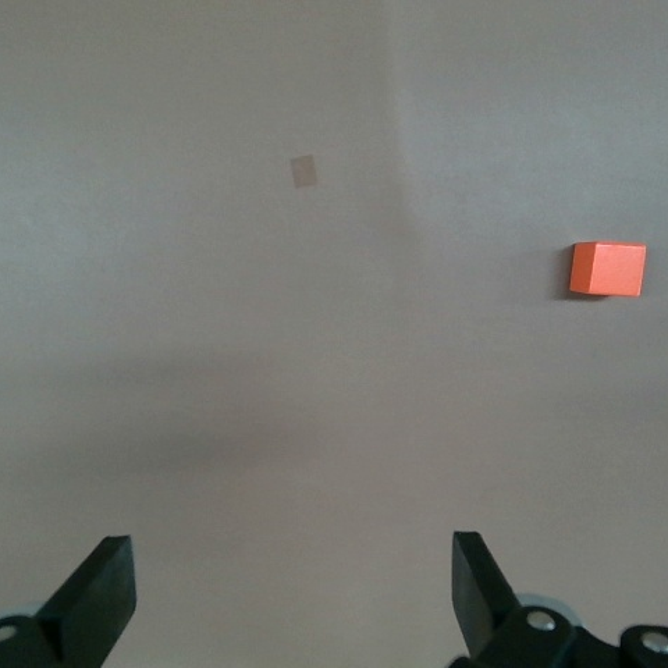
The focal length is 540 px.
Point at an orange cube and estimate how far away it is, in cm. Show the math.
Pixel: (608, 269)
Endpoints: (605, 295), (609, 241)
Apparent span = sqrt((609 - 605)^2 + (295 - 241)^2) = 54 px
Actual span: about 5.1 cm
Distance = focal length * actual span / apparent span = 540 * 5.1 / 54 = 51.0 cm
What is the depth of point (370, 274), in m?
0.558
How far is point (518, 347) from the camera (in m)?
0.565
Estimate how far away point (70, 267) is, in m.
0.567
